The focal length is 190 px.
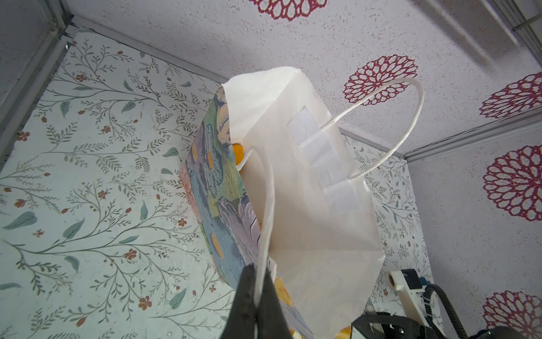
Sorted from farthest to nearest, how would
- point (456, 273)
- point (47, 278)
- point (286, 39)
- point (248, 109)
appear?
point (456, 273), point (286, 39), point (47, 278), point (248, 109)

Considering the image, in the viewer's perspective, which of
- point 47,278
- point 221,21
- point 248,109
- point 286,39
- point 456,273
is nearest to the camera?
point 248,109

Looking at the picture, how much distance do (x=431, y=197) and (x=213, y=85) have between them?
2.977 ft

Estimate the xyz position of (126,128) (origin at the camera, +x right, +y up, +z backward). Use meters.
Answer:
(-0.249, 0.072, -0.369)

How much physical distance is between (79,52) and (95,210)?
0.974 ft

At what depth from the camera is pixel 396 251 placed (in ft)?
2.00

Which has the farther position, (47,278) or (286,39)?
(286,39)

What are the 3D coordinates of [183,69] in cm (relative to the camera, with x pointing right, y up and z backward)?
(-17.5, 22.5, -46.3)

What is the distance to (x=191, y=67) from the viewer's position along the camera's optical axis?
0.47 meters

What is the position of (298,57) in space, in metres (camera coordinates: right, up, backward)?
(0.108, 0.255, -0.469)

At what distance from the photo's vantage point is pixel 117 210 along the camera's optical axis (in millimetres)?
325

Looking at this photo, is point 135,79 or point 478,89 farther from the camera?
point 478,89

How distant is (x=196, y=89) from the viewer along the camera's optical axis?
460mm

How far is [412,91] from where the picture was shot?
0.54 meters

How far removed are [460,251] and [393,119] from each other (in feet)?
1.59

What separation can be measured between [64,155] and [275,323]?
0.42 metres

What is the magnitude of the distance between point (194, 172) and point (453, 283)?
929 millimetres

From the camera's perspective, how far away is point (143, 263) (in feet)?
1.05

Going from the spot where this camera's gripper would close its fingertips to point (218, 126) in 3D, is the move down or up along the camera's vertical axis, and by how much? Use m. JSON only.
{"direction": "up", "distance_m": 0.084}

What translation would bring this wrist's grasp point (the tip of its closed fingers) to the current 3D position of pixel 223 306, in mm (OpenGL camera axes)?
(-57, -191, -260)

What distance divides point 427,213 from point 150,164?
3.235ft

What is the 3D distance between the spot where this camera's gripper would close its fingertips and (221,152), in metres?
0.10

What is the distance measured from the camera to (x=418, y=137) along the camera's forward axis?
0.73 m

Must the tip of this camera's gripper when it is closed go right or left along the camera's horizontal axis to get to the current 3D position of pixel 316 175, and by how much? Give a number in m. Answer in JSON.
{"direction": "right", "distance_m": 0.078}

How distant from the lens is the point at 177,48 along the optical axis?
18.13 inches

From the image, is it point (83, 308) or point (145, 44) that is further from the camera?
point (145, 44)

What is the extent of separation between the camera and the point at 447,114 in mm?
611
